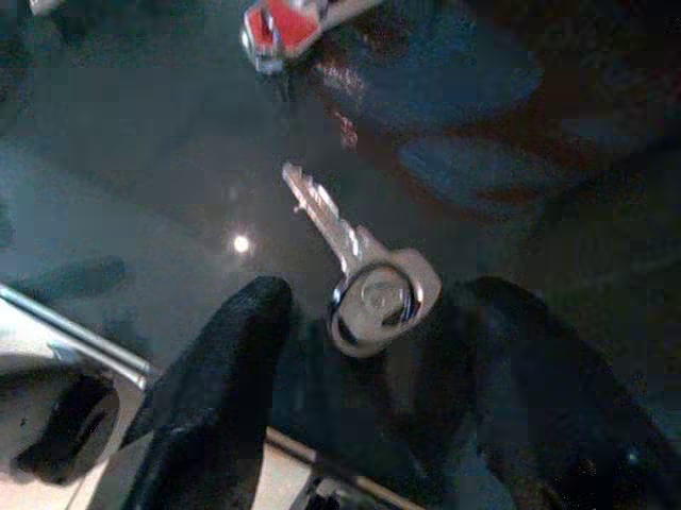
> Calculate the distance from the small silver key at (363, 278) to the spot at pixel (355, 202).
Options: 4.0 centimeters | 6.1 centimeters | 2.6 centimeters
4.0 centimeters
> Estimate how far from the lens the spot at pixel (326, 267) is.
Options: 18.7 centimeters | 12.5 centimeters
12.5 centimeters
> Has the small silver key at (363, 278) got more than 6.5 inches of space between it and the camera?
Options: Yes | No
No
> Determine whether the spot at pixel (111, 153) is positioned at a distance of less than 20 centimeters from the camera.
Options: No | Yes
Yes
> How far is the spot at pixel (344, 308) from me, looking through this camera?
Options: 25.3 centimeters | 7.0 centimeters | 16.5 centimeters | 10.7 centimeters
10.7 centimeters
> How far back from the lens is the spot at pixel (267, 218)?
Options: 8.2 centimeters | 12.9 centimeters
12.9 centimeters
